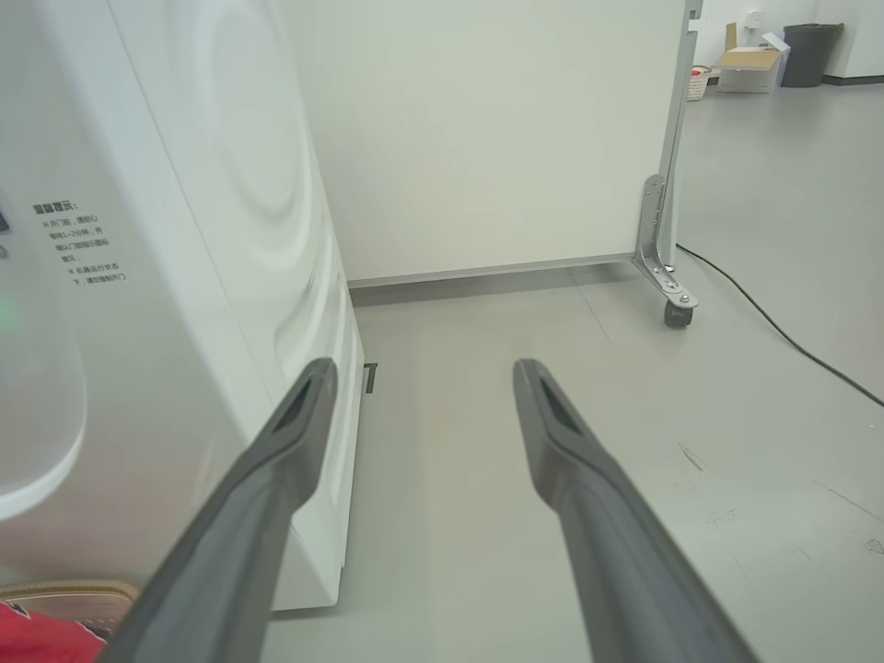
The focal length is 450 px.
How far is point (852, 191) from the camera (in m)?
1.071
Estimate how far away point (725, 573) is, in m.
0.425
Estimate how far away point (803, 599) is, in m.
0.394
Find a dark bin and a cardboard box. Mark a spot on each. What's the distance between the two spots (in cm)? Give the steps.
Dark bin: at (810, 38), depth ≈ 198.3 cm
Cardboard box: at (750, 65), depth ≈ 205.8 cm
Difference in the image plane ≈ 27.5 cm
Depth difference = 205.8 - 198.3 = 7.5 cm
Straight-line distance = √(difference in the image plane² + depth difference²) = √(27.5² + 7.5²) = 28.5 cm
